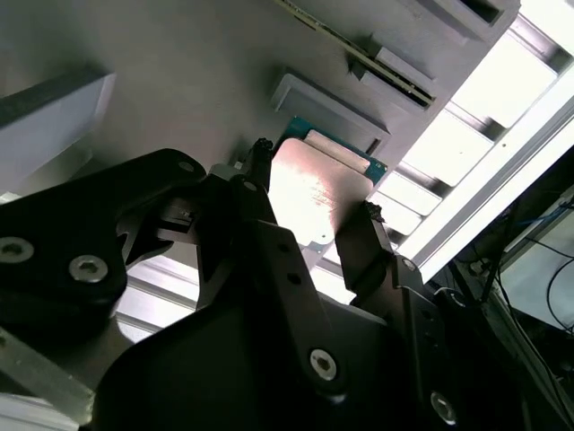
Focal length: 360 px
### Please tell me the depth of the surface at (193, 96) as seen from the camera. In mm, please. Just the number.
169

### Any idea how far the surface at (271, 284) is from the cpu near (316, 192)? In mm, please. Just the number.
75

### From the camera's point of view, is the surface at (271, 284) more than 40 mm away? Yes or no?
yes

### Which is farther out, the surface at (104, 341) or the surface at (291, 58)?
surface at (291, 58)

